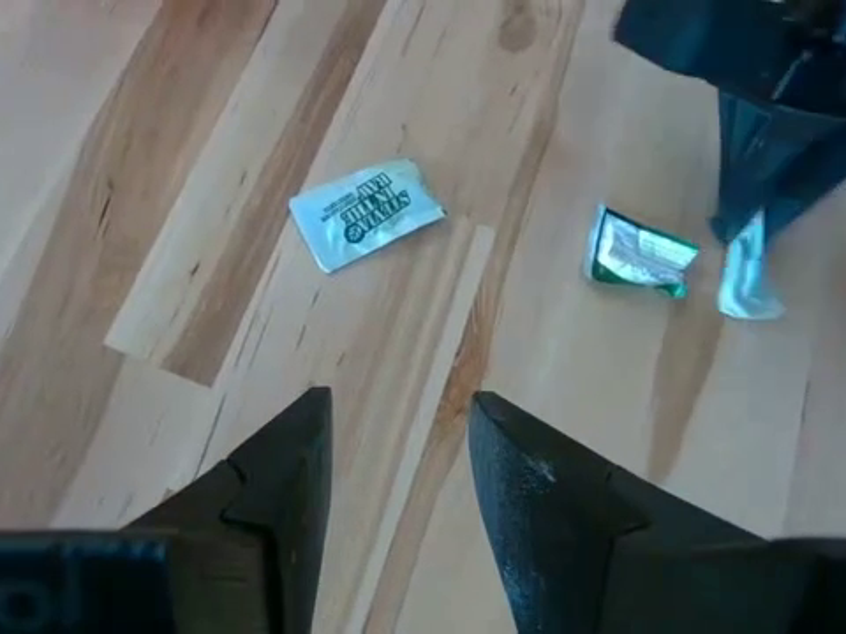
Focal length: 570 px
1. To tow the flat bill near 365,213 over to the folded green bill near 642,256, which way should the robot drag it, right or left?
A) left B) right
B)
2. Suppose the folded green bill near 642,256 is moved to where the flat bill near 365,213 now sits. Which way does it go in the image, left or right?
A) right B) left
B)
